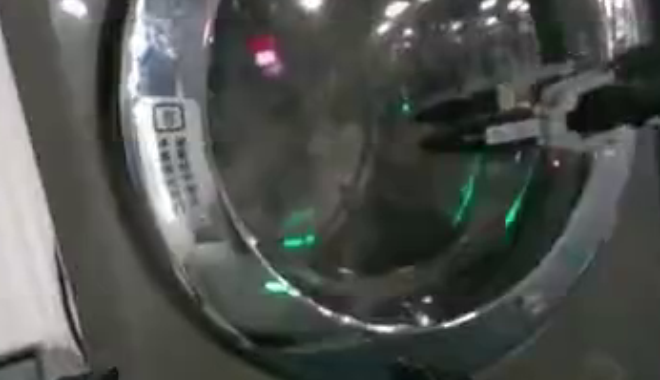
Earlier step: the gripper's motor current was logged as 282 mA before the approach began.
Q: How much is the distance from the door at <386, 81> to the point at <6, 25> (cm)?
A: 37.1
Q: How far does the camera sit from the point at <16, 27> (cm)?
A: 52.8
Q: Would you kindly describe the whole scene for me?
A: A round, glossy door with a shiny rim, like that of a front-loading washing machine, fills most of the view. Its dark glass shows bright reflections and green glints, and there is a pale label with dark printing on the left of the rim. Dark gripper fingers reach in from the right.
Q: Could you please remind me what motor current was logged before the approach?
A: The logged motor current was 282 mA.
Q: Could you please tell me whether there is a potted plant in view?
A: No, there isn't one.
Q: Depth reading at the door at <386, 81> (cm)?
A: 67.2
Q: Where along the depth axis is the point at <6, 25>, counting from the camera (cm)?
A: 53.0
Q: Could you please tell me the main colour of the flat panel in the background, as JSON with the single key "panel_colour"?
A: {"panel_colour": "grey"}
